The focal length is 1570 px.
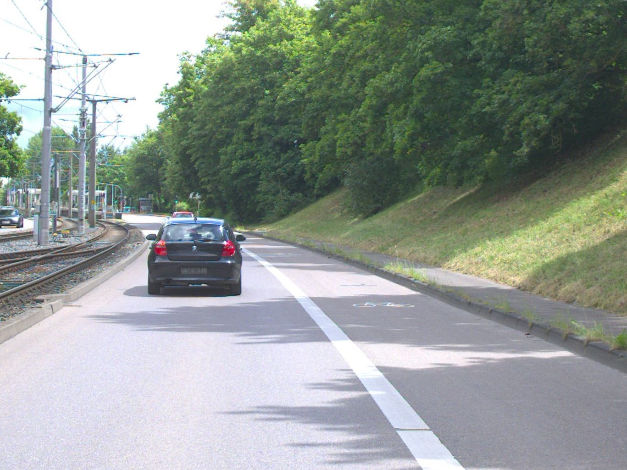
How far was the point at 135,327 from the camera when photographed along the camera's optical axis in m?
20.8

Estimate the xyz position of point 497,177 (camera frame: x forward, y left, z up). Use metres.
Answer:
(53.09, -6.21, 1.92)

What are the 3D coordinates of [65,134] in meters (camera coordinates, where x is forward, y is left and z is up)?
(62.71, 9.91, 4.02)

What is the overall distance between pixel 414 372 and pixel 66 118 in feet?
162

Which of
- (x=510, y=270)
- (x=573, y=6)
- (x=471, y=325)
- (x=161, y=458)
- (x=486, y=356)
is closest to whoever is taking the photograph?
(x=161, y=458)

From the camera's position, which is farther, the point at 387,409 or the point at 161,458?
the point at 387,409

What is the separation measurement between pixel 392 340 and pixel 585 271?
8.71 meters

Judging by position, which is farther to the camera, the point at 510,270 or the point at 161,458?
the point at 510,270

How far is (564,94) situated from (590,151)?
288 inches

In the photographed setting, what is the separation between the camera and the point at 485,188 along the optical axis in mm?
59316

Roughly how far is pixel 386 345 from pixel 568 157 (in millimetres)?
35728

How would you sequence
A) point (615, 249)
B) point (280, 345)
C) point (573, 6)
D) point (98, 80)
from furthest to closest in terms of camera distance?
point (98, 80) → point (573, 6) → point (615, 249) → point (280, 345)

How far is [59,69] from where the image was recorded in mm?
62493

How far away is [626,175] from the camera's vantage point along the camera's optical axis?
130ft

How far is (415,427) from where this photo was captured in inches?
441

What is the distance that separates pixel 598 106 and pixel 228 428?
4458cm

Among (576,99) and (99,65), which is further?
(99,65)

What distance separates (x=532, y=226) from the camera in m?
40.1

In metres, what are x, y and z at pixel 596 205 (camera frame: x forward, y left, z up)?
(36.84, -6.60, 0.69)

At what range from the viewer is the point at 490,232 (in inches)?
1717

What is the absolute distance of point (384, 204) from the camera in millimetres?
73387

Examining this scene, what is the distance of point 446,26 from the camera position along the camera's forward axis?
53.4 metres

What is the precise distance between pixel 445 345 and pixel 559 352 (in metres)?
1.47
